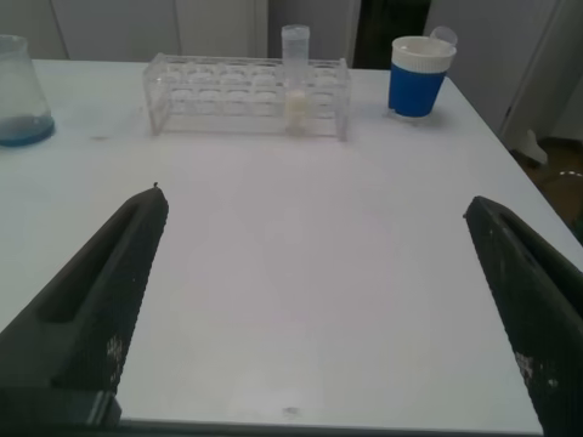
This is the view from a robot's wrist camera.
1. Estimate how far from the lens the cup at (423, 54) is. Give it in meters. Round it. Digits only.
0.51
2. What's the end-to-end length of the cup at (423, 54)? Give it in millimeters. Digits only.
102
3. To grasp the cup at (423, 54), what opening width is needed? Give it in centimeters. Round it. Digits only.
6
